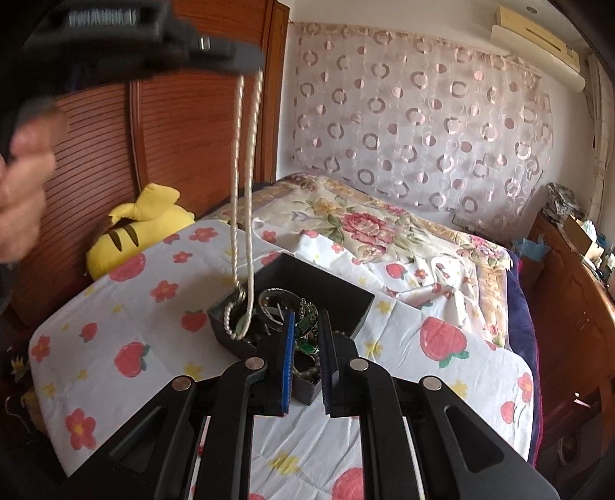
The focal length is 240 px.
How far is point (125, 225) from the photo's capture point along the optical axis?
1.901 feet

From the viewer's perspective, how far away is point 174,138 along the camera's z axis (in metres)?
0.727

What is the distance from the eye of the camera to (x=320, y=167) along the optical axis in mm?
2077

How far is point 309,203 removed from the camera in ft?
3.710

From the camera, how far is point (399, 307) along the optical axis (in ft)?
1.021

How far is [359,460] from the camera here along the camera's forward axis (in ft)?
0.503

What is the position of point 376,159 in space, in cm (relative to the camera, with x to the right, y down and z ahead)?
(58.3, -83.3, 179.2)

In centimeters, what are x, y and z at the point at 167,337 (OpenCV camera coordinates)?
(-16.9, 9.4, 24.1)

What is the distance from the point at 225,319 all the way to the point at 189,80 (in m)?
0.937

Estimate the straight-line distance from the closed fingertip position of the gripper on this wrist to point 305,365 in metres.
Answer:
0.119

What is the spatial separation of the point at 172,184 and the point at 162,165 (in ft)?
0.316

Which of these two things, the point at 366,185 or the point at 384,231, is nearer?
the point at 384,231

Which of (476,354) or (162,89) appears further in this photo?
(162,89)

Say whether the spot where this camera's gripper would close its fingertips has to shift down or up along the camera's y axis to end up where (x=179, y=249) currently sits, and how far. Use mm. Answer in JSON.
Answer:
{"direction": "up", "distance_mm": 54}

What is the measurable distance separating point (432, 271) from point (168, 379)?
34.84 inches

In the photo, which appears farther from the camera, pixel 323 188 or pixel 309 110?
pixel 309 110

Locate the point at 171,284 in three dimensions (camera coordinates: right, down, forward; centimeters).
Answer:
(-19.9, 3.7, 31.1)

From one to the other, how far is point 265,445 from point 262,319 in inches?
5.20

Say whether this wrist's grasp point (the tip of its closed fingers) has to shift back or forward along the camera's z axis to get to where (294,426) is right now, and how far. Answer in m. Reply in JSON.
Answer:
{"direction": "forward", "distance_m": 0.052}

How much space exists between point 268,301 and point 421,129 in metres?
1.855

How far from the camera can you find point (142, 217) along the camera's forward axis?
1.901 ft

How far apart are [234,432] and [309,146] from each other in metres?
2.242

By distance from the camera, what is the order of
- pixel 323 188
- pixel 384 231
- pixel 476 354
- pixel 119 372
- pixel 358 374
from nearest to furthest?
pixel 358 374 → pixel 119 372 → pixel 476 354 → pixel 384 231 → pixel 323 188

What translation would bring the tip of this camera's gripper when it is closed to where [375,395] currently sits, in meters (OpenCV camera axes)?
(0.020, 0.005, -0.068)

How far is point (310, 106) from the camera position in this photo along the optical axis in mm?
1789

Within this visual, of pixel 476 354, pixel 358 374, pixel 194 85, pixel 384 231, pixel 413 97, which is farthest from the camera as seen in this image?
pixel 413 97

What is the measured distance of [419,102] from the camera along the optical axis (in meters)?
1.360
